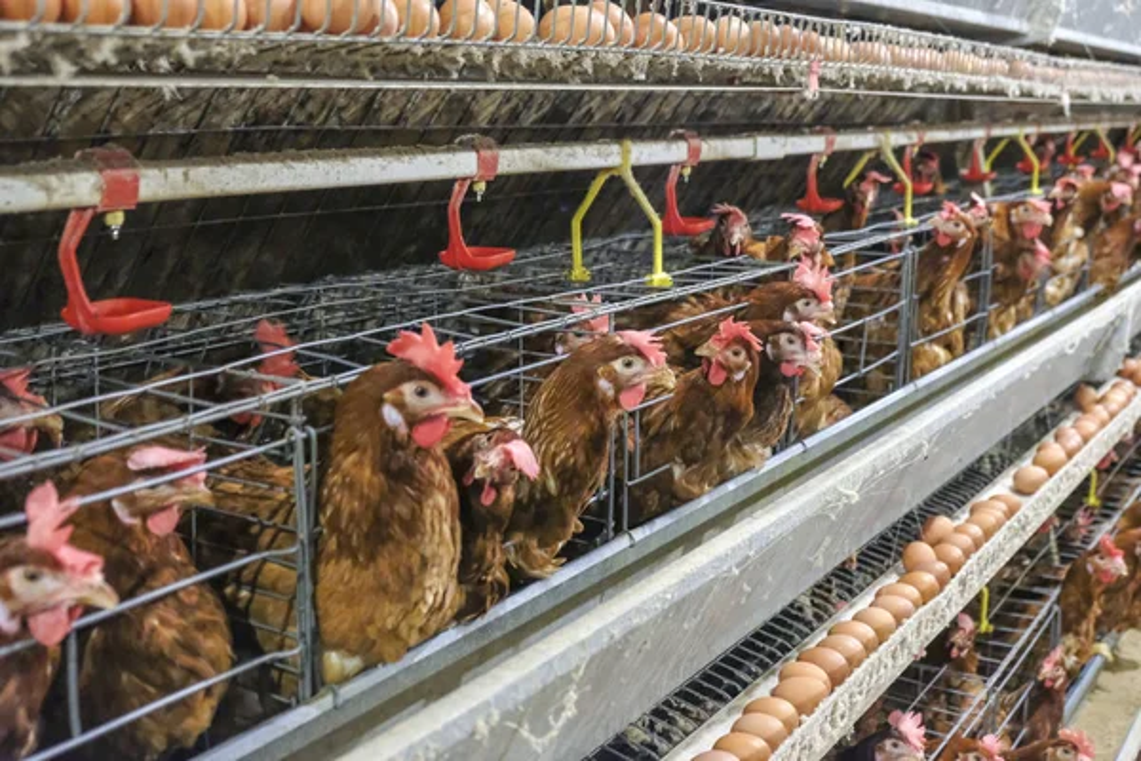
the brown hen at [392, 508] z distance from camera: 4 feet.
